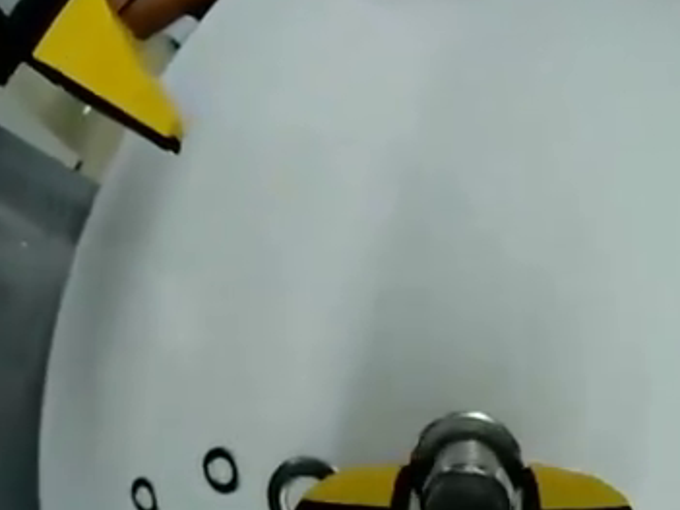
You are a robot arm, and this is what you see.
What is the direct line distance between the point at (167,72) and the point at (216,59) (cm)?
Answer:
4.6 centimeters
Estimate how far from the lens the point at (555,150) is. Report lengths in cm.
Answer:
15.4 centimeters
Along the optical axis, what's the offset from the point at (217,152) to the point at (167,72) (cm)?
Answer:
5.5 centimeters
Which has the larger depth value, the point at (551,450) or the point at (427,313)?
Answer:
The point at (427,313)
